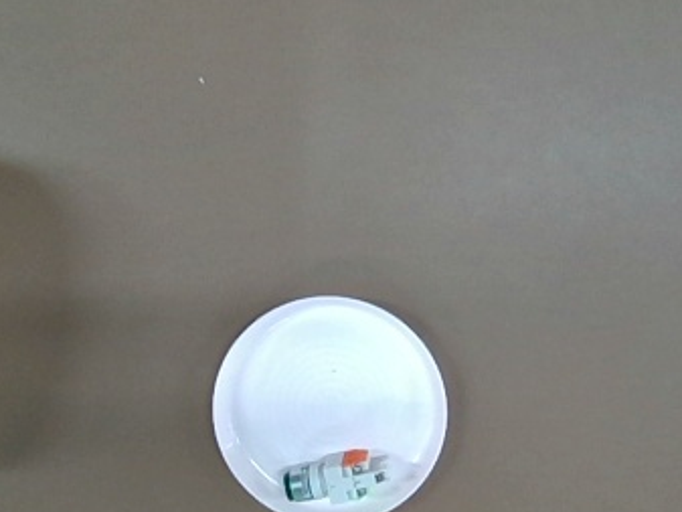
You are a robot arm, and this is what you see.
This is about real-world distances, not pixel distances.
### Next, the distance between the spot at x=606, y=148 and the spot at x=138, y=500.
47.0 centimetres

### Next, the distance between the spot at x=567, y=245 and the spot at x=492, y=251.
5.8 centimetres

### Next, the distance between the spot at x=116, y=90 and the spot at x=456, y=393.
35.8 centimetres

### Report the depth value at the spot at x=567, y=245.
60.2 centimetres

### What's the depth to the spot at x=456, y=393?
61.6 centimetres

### Less than 39 centimetres between the lens and the spot at x=116, y=90?
no

### Looking at this photo, what's the depth of the spot at x=606, y=148?
59.6 centimetres

